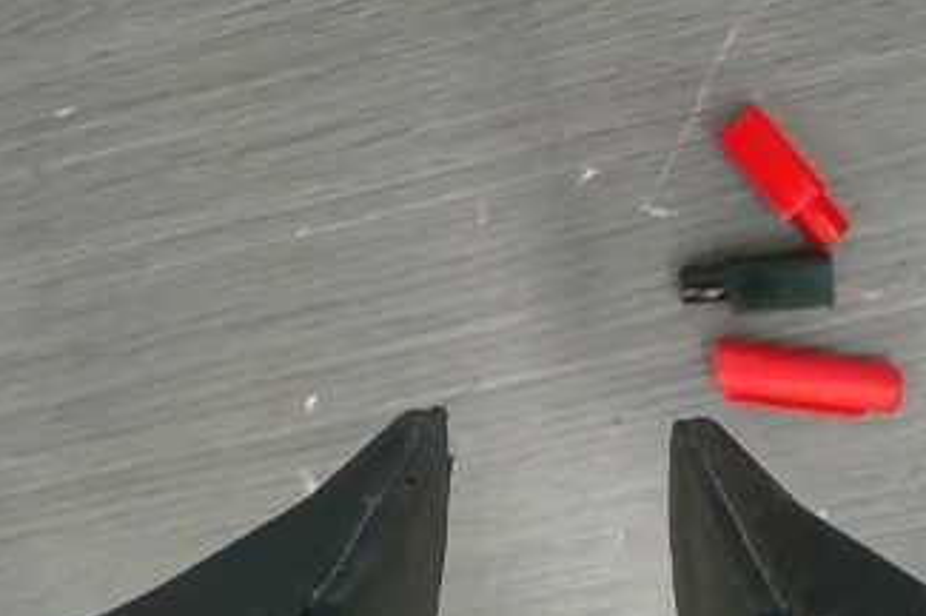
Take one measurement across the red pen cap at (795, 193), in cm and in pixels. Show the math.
Real size ≈ 3.4 cm
Endpoints: (734, 120), (835, 240)
Size in pixels = √((835 - 734)² + (240 - 120)²) = 157 px
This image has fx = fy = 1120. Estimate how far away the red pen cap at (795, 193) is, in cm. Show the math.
Distance from the camera = focal length × real size / size in pixels = 1120 × 3.4 / 157 = 24.3 cm
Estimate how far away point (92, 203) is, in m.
0.27
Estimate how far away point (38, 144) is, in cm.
26.9
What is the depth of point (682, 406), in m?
0.26
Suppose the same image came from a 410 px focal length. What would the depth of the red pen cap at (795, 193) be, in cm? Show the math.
Distance from the camera = focal length × real size / size in pixels = 410 × 3.4 / 157 = 8.9 cm
